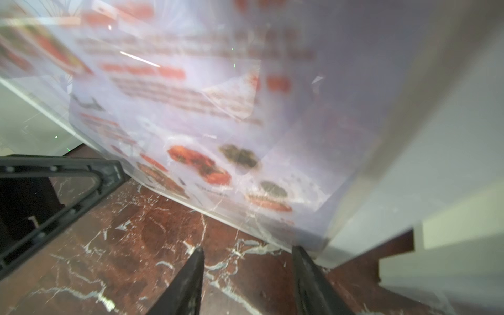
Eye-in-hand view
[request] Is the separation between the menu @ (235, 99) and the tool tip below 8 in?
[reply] Yes.
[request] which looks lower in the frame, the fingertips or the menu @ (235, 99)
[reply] The fingertips.
